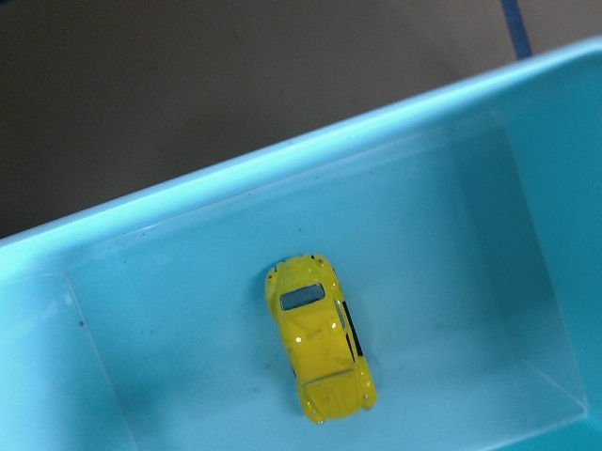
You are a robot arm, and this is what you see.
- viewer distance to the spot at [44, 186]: 30 centimetres
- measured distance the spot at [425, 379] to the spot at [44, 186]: 29 centimetres
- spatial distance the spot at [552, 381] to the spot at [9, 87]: 42 centimetres
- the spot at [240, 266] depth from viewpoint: 29 centimetres
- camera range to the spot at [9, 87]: 29 centimetres
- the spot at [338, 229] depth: 29 centimetres
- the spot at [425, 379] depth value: 30 centimetres
